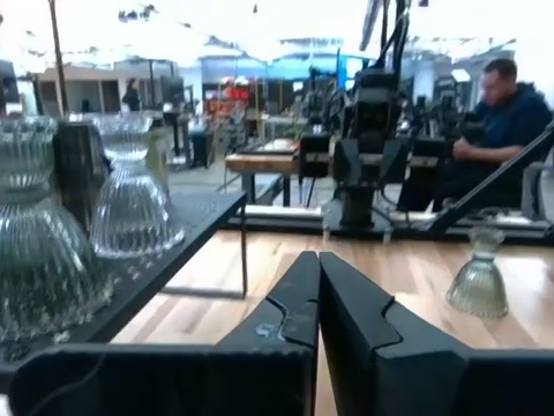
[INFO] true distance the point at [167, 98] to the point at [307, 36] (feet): 4.8
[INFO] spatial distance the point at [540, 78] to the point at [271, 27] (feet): 7.7
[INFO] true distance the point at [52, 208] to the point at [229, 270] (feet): 1.2
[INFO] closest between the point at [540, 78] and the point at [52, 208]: point at [52, 208]
